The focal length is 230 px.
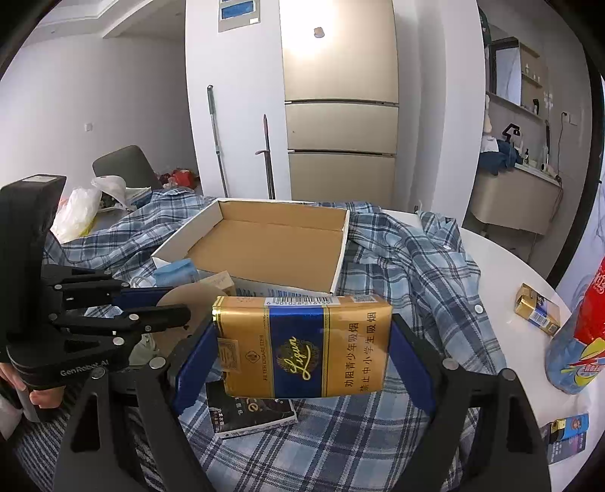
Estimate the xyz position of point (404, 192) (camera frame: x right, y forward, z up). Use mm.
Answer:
(756, 1557, 441)

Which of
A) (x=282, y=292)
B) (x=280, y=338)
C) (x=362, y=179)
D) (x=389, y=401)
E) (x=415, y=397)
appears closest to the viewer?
(x=415, y=397)

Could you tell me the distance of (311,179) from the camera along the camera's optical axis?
1.12 m

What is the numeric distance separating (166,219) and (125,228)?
0.09 metres

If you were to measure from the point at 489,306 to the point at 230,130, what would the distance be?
1.79 m

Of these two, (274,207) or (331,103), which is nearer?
(274,207)

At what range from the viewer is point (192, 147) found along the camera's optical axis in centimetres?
311.8

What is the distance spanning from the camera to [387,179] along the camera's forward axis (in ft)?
3.39

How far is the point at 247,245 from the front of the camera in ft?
1.15

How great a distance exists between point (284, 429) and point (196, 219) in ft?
1.07

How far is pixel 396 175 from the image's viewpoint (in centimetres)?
149.9

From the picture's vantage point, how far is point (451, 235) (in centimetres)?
32.7

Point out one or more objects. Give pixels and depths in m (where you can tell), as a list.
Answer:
- box (272, 246): 0.348 m
- plaid cloth (416, 273): 0.252 m
- lighter (567, 427)
- small gold pack (536, 309)

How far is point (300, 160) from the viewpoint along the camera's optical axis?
3.520 feet

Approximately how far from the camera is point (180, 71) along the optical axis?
232.9 cm

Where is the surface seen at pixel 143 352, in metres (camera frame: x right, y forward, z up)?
(-0.158, 0.177, -0.100)

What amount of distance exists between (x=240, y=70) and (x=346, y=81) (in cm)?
92.1

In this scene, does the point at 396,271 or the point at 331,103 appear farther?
the point at 331,103
